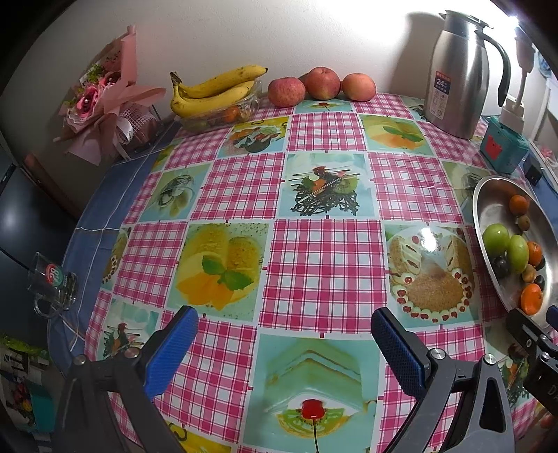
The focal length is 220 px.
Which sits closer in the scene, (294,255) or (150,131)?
(294,255)

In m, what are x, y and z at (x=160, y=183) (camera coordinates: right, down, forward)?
(-0.224, -0.114, 0.336)

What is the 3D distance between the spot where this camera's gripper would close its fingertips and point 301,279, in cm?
8.2

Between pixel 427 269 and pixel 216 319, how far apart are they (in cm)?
22.6

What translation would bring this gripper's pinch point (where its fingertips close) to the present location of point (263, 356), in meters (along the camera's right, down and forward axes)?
(-0.018, 0.068, 0.048)

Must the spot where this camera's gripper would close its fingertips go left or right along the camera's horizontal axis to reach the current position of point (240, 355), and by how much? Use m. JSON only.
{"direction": "left", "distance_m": 0.039}

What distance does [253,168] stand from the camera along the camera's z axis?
30.0cm

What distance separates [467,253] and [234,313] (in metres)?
0.271

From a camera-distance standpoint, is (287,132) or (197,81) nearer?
(287,132)

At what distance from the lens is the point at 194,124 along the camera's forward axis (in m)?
0.372

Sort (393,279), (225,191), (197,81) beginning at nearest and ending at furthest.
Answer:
(393,279) → (225,191) → (197,81)

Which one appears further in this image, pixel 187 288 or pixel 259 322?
pixel 187 288

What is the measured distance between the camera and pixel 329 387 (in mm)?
153

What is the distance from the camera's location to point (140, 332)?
0.682 ft

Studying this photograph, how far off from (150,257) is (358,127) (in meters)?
0.383

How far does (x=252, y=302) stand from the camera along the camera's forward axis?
20.7cm

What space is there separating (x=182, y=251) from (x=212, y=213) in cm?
6.3

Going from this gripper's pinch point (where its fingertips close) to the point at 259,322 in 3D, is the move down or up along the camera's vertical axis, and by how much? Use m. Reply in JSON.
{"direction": "down", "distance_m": 0.039}

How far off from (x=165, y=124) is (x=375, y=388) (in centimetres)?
72.3

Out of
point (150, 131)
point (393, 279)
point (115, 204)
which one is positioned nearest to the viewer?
point (393, 279)

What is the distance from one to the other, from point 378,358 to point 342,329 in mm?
44

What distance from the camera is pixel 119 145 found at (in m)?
0.348

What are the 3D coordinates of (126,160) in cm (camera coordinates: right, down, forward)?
(-43.3, -23.5, 44.3)

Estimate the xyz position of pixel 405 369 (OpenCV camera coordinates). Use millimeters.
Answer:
(50, 51, 66)

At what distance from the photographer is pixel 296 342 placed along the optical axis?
181 millimetres

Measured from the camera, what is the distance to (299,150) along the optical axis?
0.299 meters

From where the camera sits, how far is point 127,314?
0.223 m
